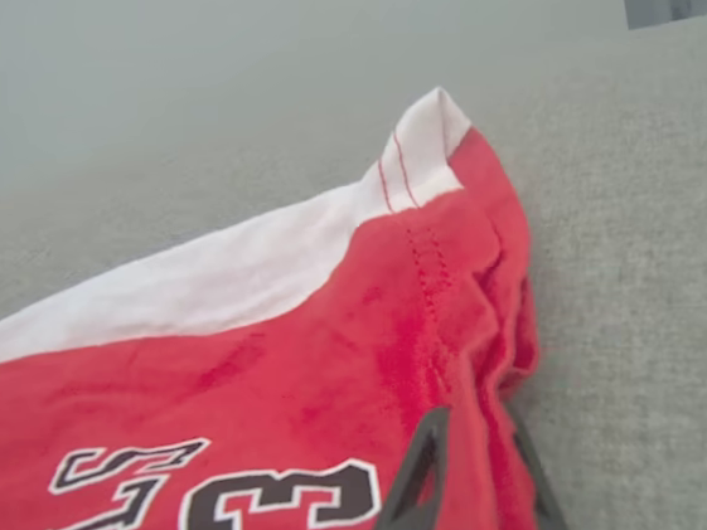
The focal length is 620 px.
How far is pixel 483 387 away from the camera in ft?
0.319

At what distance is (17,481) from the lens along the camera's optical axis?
0.135m

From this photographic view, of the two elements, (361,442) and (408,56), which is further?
(408,56)

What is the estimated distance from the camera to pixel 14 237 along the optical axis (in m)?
0.321

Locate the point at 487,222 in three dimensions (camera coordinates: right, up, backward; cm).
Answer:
(2.8, 0.9, -13.1)

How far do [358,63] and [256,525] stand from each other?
0.572 meters

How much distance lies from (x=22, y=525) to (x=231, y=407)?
4.4cm

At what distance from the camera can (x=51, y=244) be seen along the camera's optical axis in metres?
0.291

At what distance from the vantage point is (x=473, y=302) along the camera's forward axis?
0.376 ft

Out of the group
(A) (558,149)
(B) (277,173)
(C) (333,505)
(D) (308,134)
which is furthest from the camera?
(D) (308,134)

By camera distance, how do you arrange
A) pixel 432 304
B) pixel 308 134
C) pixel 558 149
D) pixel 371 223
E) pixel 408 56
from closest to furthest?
1. pixel 432 304
2. pixel 371 223
3. pixel 558 149
4. pixel 308 134
5. pixel 408 56

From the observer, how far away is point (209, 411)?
0.130 metres

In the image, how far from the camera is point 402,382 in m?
0.113

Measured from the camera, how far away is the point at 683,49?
0.195 metres

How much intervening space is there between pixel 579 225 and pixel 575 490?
71 millimetres

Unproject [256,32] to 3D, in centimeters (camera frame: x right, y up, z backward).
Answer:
(-8.7, 21.3, -64.1)

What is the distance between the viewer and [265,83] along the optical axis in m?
0.676

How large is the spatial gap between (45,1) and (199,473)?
2.322ft

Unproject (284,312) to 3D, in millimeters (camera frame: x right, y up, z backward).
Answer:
(-16, -11, -146)

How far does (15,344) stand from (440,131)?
0.403 feet

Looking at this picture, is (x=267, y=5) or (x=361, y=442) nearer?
(x=361, y=442)

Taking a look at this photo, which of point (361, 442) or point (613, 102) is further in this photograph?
point (613, 102)

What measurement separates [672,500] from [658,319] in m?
0.039
